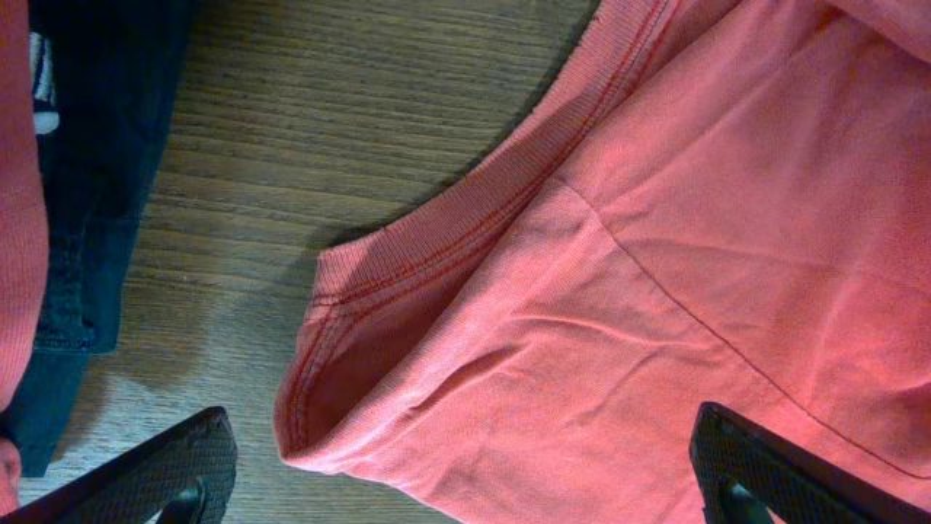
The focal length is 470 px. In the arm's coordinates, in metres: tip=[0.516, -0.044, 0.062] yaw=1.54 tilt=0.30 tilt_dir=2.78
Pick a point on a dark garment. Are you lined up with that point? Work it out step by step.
Dark garment: at (118, 38)
Spot straight below the gripper: (445, 336)
Offset right in the picture ~ -0.080 m
Offset up in the picture ~ 0.082 m
Picture right, in the arm's axes = (cos(yaw), sin(yaw)) = (cos(1.54), sin(1.54)) = (0.031, 1.000)
Picture up, in the arm's axes = (-sin(yaw), cos(yaw)) = (-1.000, 0.031)
Move = offset right * picture right + offset up * picture up = -0.080 * (0.031, 1.000) + 0.082 * (-1.000, 0.031) = (-0.084, -0.077) m
Goal = tip + move = (0.516, -0.044) + (-0.084, -0.077) = (0.432, -0.121) m
Length of the move = sqrt((-0.084)**2 + (-0.077)**2) = 0.114 m
Lined up (within 0.02 m)? 0.114 >= 0.02, so no
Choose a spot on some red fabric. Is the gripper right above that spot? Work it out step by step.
Red fabric: at (671, 259)
Spot straight below the gripper: (445, 336)
Offset right in the picture ~ 0.078 m
Offset up in the picture ~ 0.023 m
Picture right, in the arm's axes = (cos(yaw), sin(yaw)) = (cos(1.54), sin(1.54)) = (0.031, 1.000)
Picture up, in the arm's axes = (-sin(yaw), cos(yaw)) = (-1.000, 0.031)
Move = offset right * picture right + offset up * picture up = 0.078 * (0.031, 1.000) + 0.023 * (-1.000, 0.031) = (-0.021, 0.079) m
Goal = tip + move = (0.516, -0.044) + (-0.021, 0.079) = (0.495, 0.035) m
Length of the move = sqrt((-0.021)**2 + 0.079**2) = 0.082 m
Lined up (within 0.02 m)? 0.082 >= 0.02, so no
